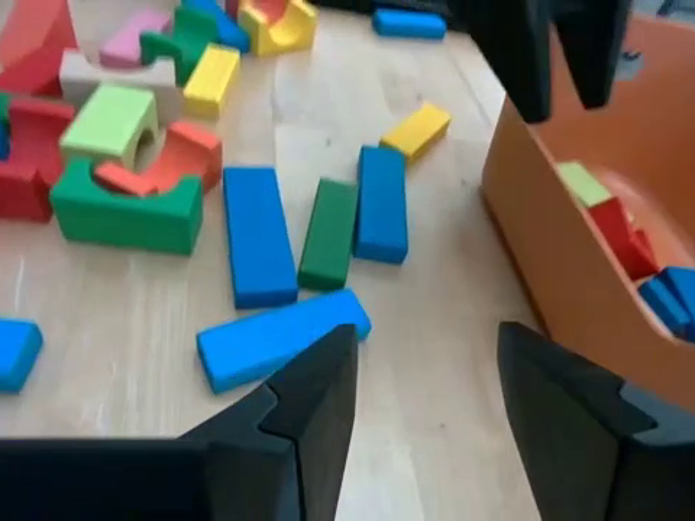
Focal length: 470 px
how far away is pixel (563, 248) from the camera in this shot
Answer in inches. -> 8.8 in
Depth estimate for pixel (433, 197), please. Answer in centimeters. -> 31.0 cm
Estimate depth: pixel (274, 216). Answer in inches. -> 9.9 in
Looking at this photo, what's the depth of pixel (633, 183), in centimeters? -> 36.0 cm
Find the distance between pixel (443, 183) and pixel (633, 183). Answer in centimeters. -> 16.8 cm
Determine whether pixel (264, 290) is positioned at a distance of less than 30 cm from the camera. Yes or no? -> yes
